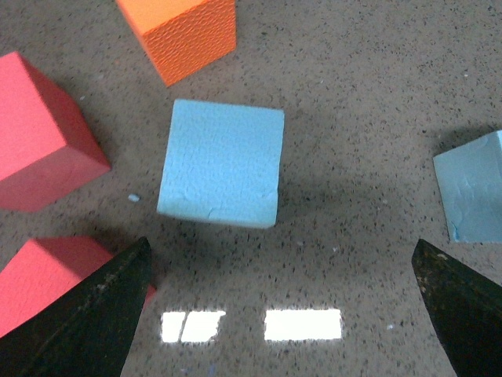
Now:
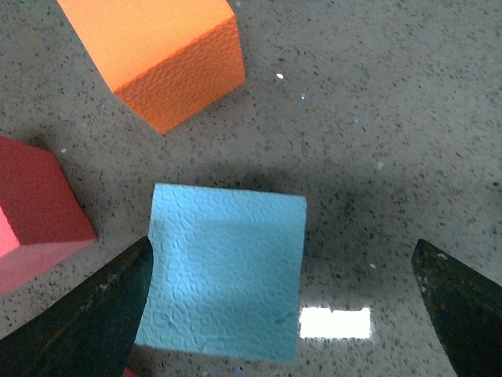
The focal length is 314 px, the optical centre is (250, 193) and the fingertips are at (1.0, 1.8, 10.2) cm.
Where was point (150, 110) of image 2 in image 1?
[163, 59]
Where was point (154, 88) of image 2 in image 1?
[170, 38]
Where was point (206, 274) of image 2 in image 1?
[212, 163]
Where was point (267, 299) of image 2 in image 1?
[256, 180]
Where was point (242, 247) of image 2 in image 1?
[238, 143]
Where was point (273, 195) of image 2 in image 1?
[261, 109]
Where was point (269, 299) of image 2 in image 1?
[257, 180]
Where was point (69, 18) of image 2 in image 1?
out of view
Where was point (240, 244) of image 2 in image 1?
[237, 142]
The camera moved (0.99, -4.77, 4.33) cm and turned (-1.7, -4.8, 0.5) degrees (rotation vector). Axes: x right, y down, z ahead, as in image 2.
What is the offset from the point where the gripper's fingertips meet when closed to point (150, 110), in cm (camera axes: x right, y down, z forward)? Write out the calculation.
Same point in image 1: (163, 59)
Lens distortion: small
Without the rotation = (163, 59) rotated by (1.7, 4.8, -0.5) degrees = (189, 51)
Parallax in y = 51 - 110 = -59 px
Pixels from centre = 51 - 193 = -142 px
Depth = (focal length * move down - pixels from centre * move ahead) / parallax = (314 * (-4.77) - (-142) * 4.33) / (-59) = (-1497.78 - (-614.86)) / (-59) = -882.92 / (-59) = 15.0 cm
Right of the camera = (x - centre x) * depth / focal length = (150 - 250) * 15.0 / 314 = -4.8 cm
Down from the camera = (y - centre y) * depth / focal length = (110 - 193) * 15.0 / 314 = -4.0 cm
From the fingertips = (right, down, depth) - fingertips = (-4.8, -4.0, 15.0) - (1.0, 1.8, 10.2) = (-5.8, -5.8, 4.8) cm
Would the fingertips close on that exact spot? no
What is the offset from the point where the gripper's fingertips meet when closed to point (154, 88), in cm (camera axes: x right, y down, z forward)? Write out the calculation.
Same point in image 1: (170, 38)
Lens distortion: small
Without the rotation = (170, 38) rotated by (1.7, 4.8, -0.5) degrees = (195, 30)
Parallax in y = 30 - 88 = -58 px
Pixels from centre = 30 - 193 = -163 px
Depth = (focal length * move down - pixels from centre * move ahead) / parallax = (314 * (-4.77) - (-163) * 4.33) / (-58) = (-1497.78 - (-705.79)) / (-58) = -791.99 / (-58) = 13.7 cm
Right of the camera = (x - centre x) * depth / focal length = (154 - 250) * 13.7 / 314 = -4.2 cm
Down from the camera = (y - centre y) * depth / focal length = (88 - 193) * 13.7 / 314 = -4.6 cm
From the fingertips = (right, down, depth) - fingertips = (-4.2, -4.6, 13.7) - (1.0, 1.8, 10.2) = (-5.2, -6.4, 3.5) cm
Would the fingertips close on that exact spot? no
